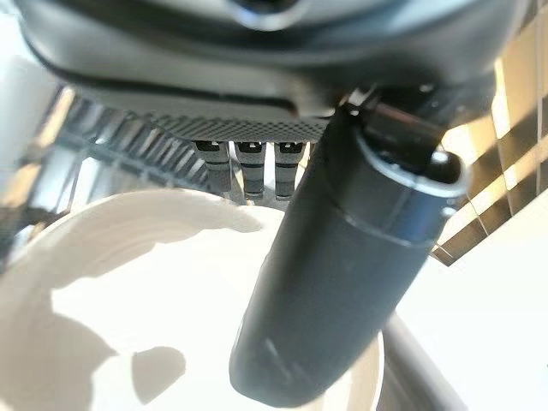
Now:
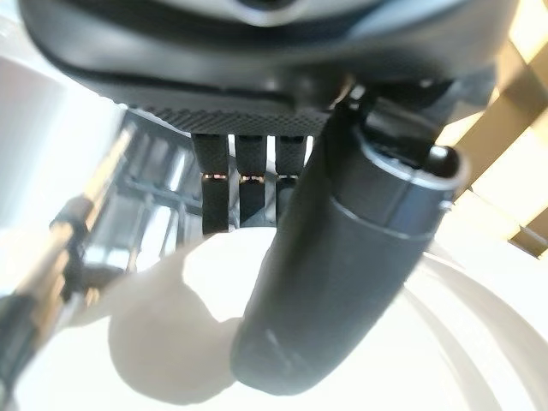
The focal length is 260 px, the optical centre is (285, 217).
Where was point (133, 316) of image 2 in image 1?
[76, 255]
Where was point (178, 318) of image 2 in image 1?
[116, 259]
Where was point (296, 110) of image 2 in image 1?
on the gripper
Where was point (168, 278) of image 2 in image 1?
[108, 227]
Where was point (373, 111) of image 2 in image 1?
on the gripper
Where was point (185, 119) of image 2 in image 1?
on the gripper
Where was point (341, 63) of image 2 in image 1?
on the gripper
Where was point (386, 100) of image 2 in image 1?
on the gripper
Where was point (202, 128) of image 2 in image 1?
on the gripper
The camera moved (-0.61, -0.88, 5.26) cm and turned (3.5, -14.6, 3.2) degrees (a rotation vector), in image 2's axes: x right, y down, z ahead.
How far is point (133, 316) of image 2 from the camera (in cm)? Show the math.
Same point in image 1: (76, 255)
Lens distortion: small
Without the rotation = (76, 255) rotated by (-3.5, 14.6, -3.2) degrees = (169, 273)
Disparity in y = 273 - 316 = -43 px
Pixels from centre = 273 - 217 = 56 px
Depth = (focal length × move down - pixels from centre × move ahead) / disparity = (260 × (-0.88) - 56 × 5.26) / (-43) = (-228.8 - 294.56) / (-43) = -523.36 / (-43) = 12.2 cm
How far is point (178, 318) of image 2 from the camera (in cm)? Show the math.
Same point in image 1: (116, 259)
Lens distortion: small
Without the rotation = (116, 259) rotated by (-3.5, 14.6, -3.2) degrees = (200, 276)
Disparity in y = 276 - 318 = -42 px
Pixels from centre = 276 - 217 = 59 px
Depth = (focal length × move down - pixels from centre × move ahead) / disparity = (260 × (-0.88) - 59 × 5.26) / (-42) = (-228.8 - 310.34) / (-42) = -539.14 / (-42) = 12.8 cm
